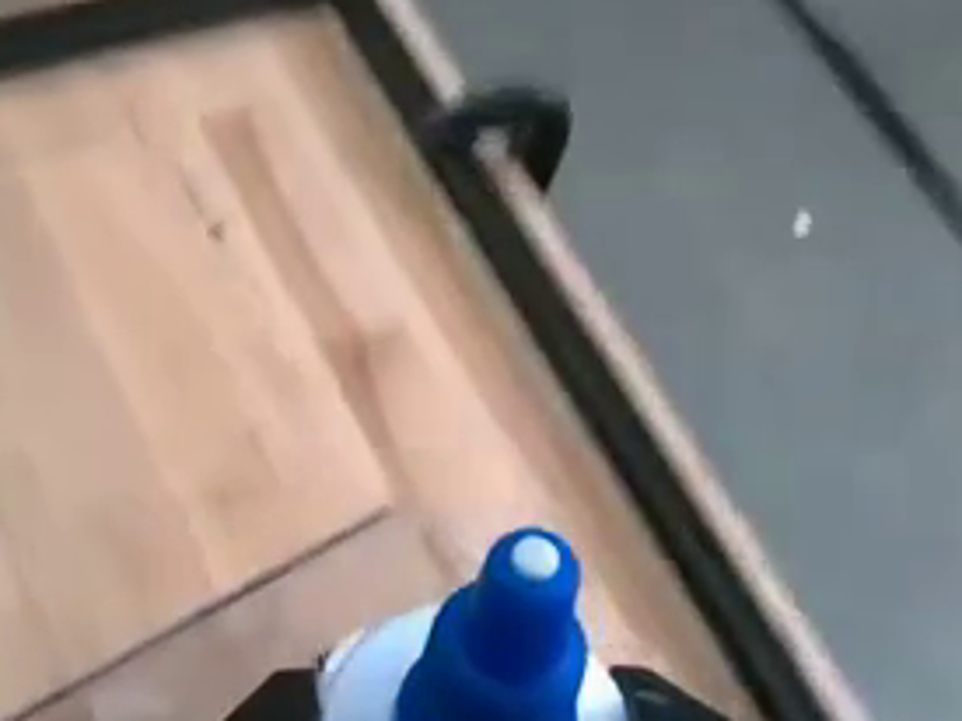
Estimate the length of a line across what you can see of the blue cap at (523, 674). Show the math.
Actual size ~ 1.2 cm
Opposite edges: (422, 656), (584, 685)
Apparent size = sqrt((584 - 422)**2 + (685 - 656)**2) = 165 px
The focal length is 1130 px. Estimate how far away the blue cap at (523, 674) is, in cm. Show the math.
Depth = focal length * actual size / apparent size = 1130 * 1.2 / 165 = 8.2 cm
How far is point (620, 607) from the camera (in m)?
0.48
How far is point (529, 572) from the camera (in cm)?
7.8
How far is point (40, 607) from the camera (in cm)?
43.8
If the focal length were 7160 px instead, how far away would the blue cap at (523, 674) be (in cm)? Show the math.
Depth = focal length * actual size / apparent size = 7160 * 1.2 / 165 = 52.1 cm
